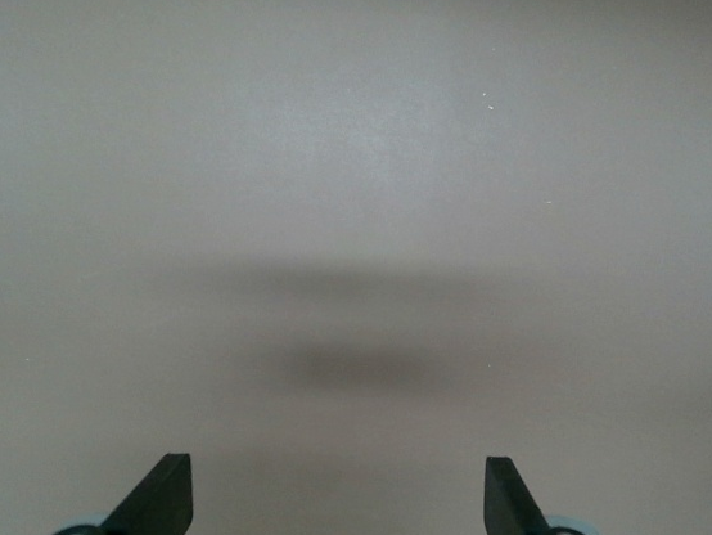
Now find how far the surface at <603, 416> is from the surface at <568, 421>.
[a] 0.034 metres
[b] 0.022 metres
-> [a]
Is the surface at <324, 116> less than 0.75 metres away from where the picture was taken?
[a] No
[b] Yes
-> [b]
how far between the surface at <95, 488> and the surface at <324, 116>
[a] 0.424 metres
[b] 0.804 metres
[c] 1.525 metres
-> [a]
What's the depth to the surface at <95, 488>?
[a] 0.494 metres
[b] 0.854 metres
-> [a]
